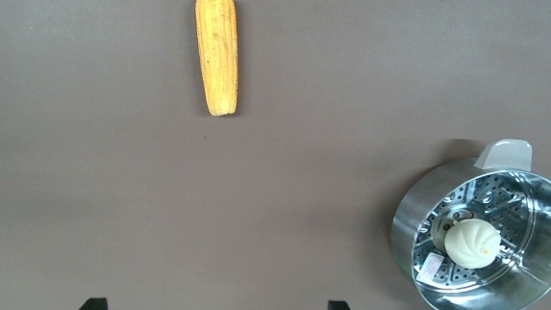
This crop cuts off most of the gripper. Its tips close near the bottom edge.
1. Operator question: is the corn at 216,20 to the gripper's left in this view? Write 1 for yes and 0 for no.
1
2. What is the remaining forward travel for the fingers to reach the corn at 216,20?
around 32.5 cm
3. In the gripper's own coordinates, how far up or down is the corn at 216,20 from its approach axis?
21.4 cm up
